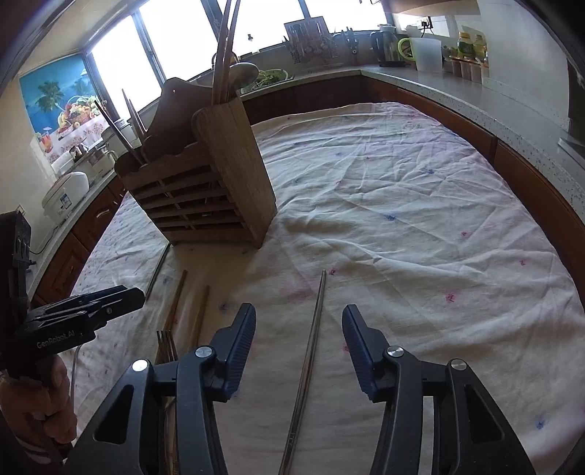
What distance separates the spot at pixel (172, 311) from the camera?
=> Roughly 19.4 centimeters from the viewpoint.
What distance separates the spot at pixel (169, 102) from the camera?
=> Roughly 17.2 centimeters from the viewpoint.
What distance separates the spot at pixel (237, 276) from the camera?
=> Roughly 20.3 centimeters from the viewpoint.
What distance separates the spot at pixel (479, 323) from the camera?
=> Roughly 11.1 centimeters from the viewpoint.
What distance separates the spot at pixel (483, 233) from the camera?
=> Roughly 15.2 centimeters from the viewpoint.
